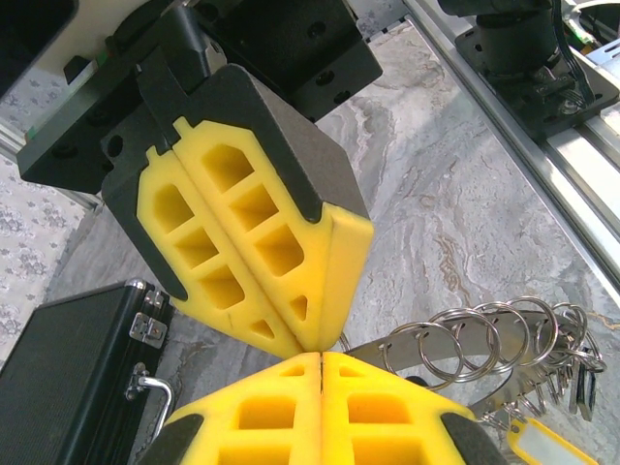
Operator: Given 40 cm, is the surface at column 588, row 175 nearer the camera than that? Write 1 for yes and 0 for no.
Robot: 1
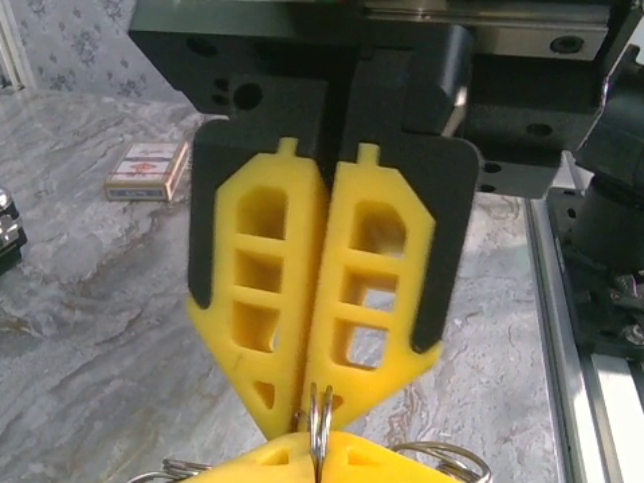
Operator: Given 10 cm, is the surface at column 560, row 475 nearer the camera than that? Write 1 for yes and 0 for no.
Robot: 0
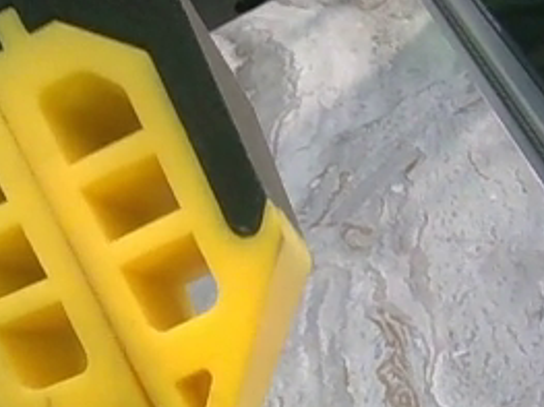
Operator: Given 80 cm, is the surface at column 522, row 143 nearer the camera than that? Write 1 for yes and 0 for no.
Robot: 1
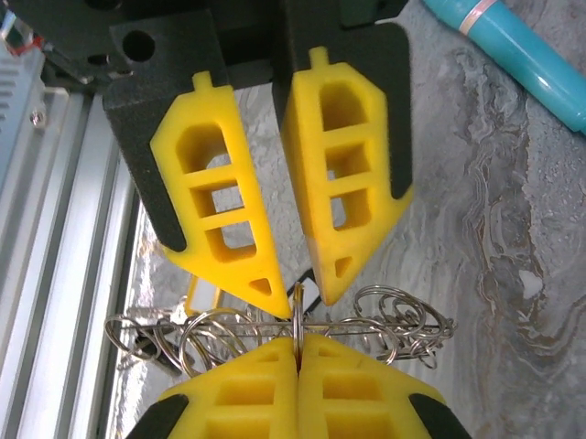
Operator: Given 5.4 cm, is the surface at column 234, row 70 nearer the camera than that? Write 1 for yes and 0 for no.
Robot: 0
